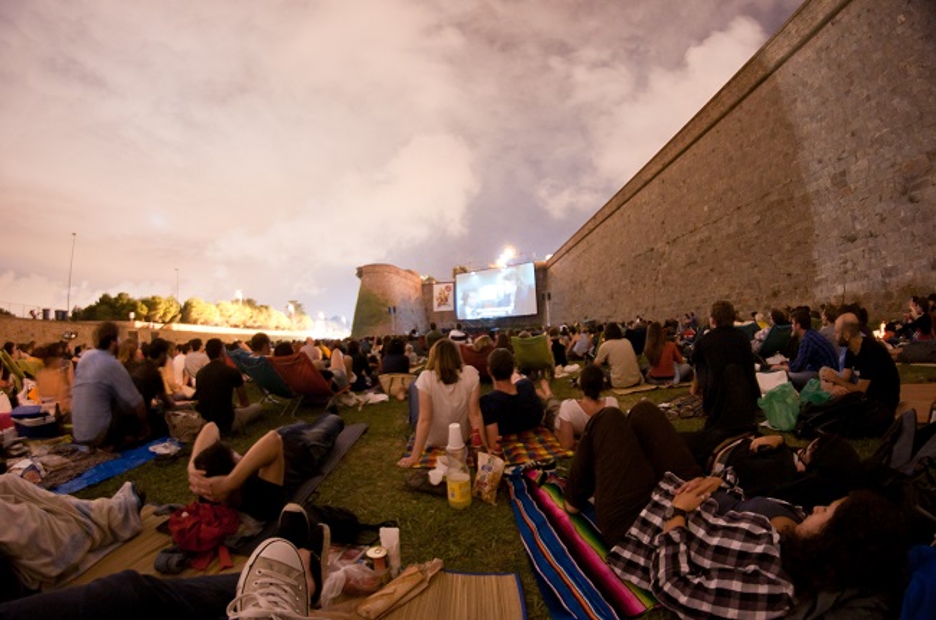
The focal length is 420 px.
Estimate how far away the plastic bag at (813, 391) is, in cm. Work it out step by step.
Opposite edges: (799, 396), (832, 396)
Actual span ≈ 31.9 cm
Span in the image = 832 − 799 = 33 px
Depth = focal length × actual span / span in the image = 420 × 31.9 / 33 = 406.0 cm
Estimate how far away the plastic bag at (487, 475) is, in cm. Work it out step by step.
Opposite edges: (492, 453), (486, 503)
Actual span ≈ 35.6 cm
Span in the image = √((492 − 486)² + (503 − 453)²) = 50 px
Depth = focal length × actual span / span in the image = 420 × 35.6 / 50 = 299.0 cm
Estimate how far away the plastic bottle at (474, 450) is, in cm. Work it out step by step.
Opposite edges: (478, 431), (476, 468)
Actual span ≈ 34.9 cm
Span in the image = √((478 − 476)² + (468 − 431)²) = 37 px
Depth = focal length × actual span / span in the image = 420 × 34.9 / 37 = 396.2 cm
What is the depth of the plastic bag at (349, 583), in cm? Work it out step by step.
Opposite edges: (321, 593), (386, 573)
Actual span ≈ 33.1 cm
Span in the image = √((386 − 321)² + (593 − 573)²) = 68 px
Depth = focal length × actual span / span in the image = 420 × 33.1 / 68 = 204.4 cm
